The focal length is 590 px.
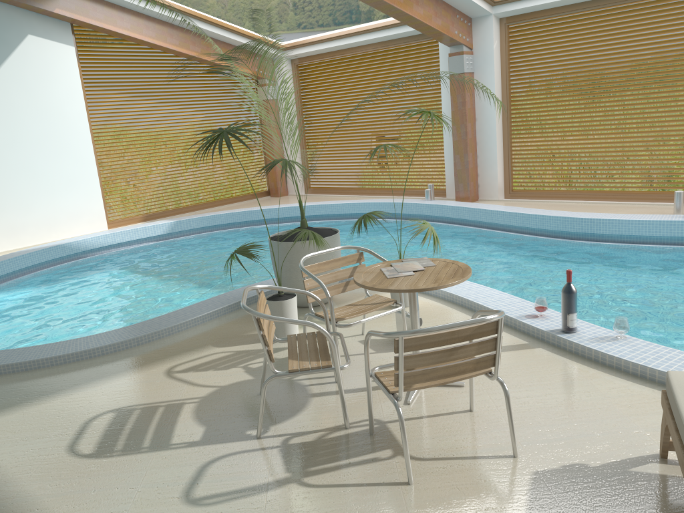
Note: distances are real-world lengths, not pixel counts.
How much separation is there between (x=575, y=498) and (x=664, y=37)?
815cm

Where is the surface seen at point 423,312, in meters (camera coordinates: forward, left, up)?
(4.99, -0.68, -0.47)

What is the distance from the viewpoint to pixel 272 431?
129 inches

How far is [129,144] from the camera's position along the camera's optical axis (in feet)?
38.3

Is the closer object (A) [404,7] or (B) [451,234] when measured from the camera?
(A) [404,7]

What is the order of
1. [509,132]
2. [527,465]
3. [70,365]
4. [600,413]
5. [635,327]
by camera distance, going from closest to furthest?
[527,465]
[600,413]
[70,365]
[635,327]
[509,132]

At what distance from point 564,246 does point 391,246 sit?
2.39 m

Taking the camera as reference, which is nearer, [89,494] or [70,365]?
[89,494]

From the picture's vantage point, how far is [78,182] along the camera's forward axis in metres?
10.6

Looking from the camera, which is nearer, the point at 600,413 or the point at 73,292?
the point at 600,413

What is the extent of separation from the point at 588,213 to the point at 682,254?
4.69 feet

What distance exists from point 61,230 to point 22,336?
4.70 metres

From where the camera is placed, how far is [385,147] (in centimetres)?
495

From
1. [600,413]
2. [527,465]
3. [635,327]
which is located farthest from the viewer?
[635,327]

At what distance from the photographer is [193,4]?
56.9ft

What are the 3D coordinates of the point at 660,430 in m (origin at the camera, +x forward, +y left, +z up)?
(2.72, -1.46, -0.80)

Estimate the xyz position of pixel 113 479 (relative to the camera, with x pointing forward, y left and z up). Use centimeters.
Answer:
(297, 114, -112)

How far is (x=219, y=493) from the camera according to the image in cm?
277

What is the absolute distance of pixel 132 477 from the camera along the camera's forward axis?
2.96m

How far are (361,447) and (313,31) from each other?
1682 cm

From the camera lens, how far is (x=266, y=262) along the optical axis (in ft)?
27.7

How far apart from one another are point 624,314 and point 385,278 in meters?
2.88

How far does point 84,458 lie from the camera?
3.19m
